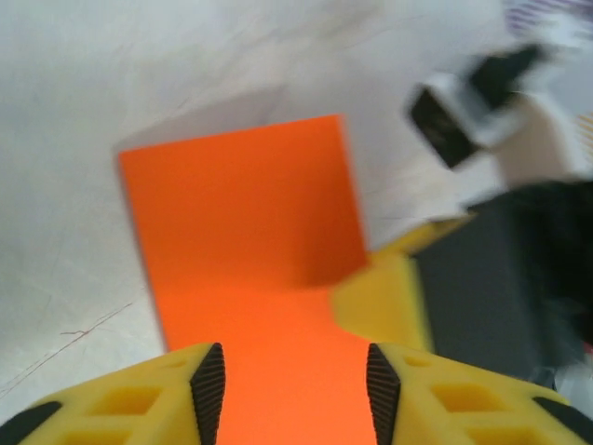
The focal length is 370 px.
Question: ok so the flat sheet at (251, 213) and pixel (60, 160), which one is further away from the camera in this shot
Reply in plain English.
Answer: The flat sheet at (251, 213) is the farther one.

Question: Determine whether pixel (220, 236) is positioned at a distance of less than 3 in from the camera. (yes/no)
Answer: No

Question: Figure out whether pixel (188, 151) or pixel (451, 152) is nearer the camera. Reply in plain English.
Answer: Looks like pixel (188, 151).

